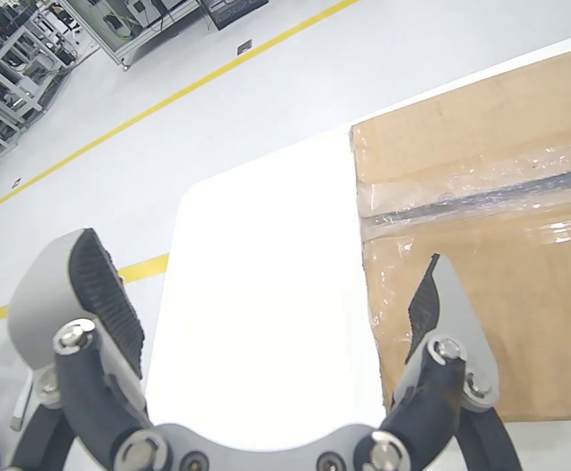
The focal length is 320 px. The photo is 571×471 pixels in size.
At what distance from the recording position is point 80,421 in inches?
2.56

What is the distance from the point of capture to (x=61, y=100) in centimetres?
384.3

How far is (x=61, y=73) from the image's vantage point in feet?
14.13

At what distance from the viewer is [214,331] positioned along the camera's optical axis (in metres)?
0.46

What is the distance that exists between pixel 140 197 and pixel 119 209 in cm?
17.5

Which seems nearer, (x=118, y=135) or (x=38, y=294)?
(x=38, y=294)

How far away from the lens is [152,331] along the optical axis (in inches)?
52.51

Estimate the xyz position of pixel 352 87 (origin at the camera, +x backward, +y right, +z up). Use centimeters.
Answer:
(-151.9, 31.1, 68.7)

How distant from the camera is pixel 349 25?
1.77 meters

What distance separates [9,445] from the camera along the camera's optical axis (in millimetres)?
1393

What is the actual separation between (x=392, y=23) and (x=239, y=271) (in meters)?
1.70

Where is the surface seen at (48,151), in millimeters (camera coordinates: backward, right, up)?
(-3124, -2430, 870)

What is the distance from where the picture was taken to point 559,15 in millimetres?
1211

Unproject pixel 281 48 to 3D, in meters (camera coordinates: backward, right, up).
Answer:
(-1.973, -0.024, 1.145)

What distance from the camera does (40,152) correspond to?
10.645 feet

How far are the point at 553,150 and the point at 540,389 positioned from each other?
0.474 ft

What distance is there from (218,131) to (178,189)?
412mm

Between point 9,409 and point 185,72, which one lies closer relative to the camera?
point 9,409

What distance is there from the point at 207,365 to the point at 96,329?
15.49 inches

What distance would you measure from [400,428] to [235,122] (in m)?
1.89

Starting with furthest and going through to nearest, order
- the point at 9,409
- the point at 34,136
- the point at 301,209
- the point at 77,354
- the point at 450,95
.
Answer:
the point at 34,136
the point at 9,409
the point at 301,209
the point at 450,95
the point at 77,354

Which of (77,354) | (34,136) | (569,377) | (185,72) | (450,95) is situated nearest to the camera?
(77,354)
